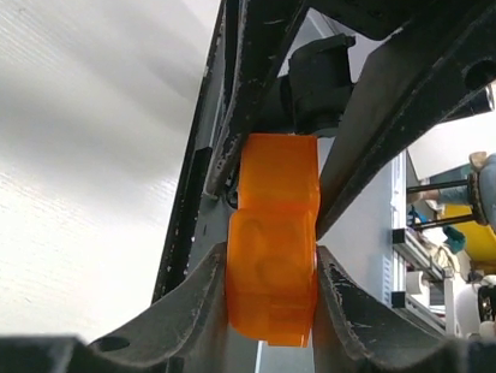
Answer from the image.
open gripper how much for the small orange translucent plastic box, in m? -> 0.023
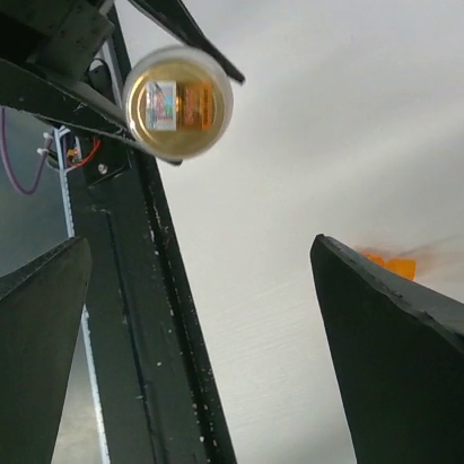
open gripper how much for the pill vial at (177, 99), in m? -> 0.042
